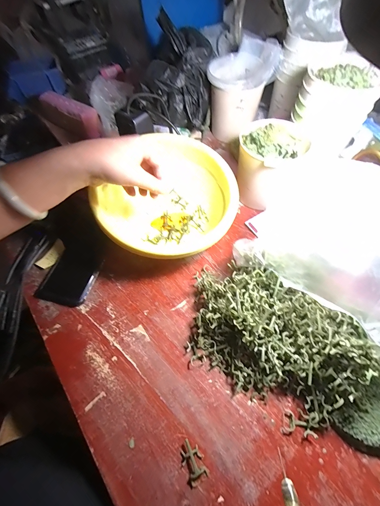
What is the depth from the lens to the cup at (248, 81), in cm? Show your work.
Edges: (268, 39), (222, 142)
True size parallel to the image plane ≈ 25.2 cm
Apparent size = sqrt((268 - 222)^2 + (142 - 39)^2) = 113 px
Focal length ≈ 230 px
Distance from the camera = focal length * true size / apparent size = 230 * 25.2 / 113 = 51.3 cm
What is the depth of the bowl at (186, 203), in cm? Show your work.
Edges: (88, 196), (239, 196)
True size parallel to the image plane ≈ 26.0 cm
Apparent size = 239 - 88 = 151 px
Distance from the camera = focal length * true size / apparent size = 230 * 26.0 / 151 = 39.6 cm
